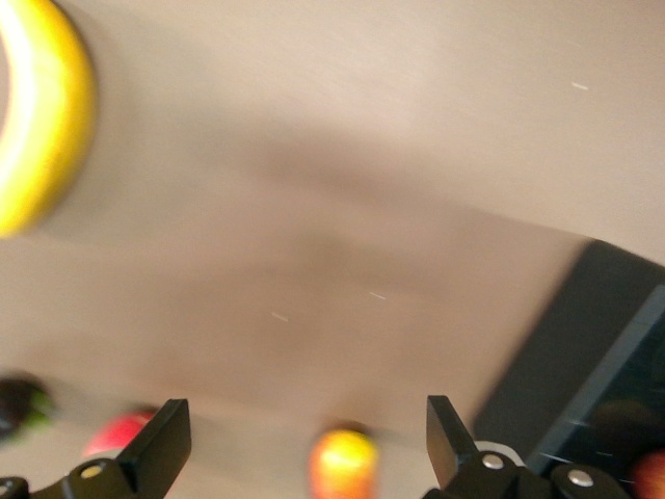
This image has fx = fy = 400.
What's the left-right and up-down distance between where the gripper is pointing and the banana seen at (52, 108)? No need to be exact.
Move the gripper 19 centimeters left and 15 centimeters up.

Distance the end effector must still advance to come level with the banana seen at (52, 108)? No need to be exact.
Something like 12 centimeters.

